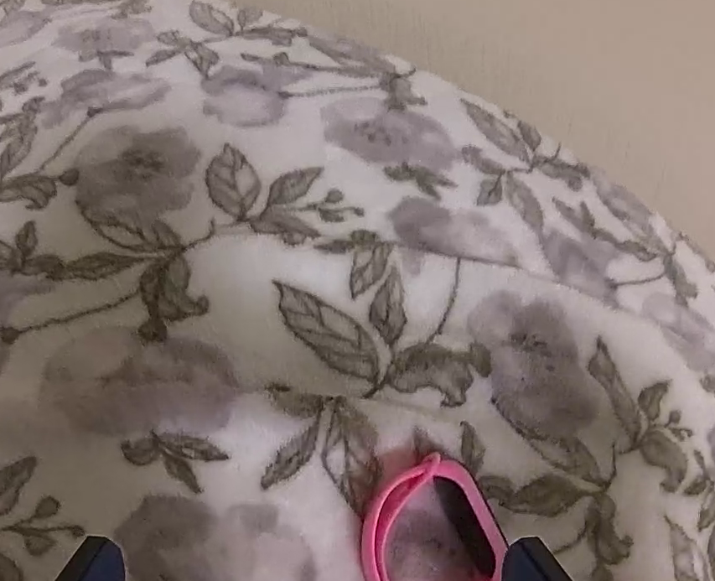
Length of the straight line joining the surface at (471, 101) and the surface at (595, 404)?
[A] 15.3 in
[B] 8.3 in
[B]

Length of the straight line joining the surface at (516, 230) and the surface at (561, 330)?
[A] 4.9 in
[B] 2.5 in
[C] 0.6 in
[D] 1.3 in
[B]

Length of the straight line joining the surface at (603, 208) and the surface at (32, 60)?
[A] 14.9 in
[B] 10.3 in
[A]

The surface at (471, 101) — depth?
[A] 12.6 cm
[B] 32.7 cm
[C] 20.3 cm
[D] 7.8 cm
[B]

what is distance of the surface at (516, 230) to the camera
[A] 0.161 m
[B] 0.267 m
[B]

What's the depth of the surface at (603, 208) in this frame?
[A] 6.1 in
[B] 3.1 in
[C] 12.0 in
[C]

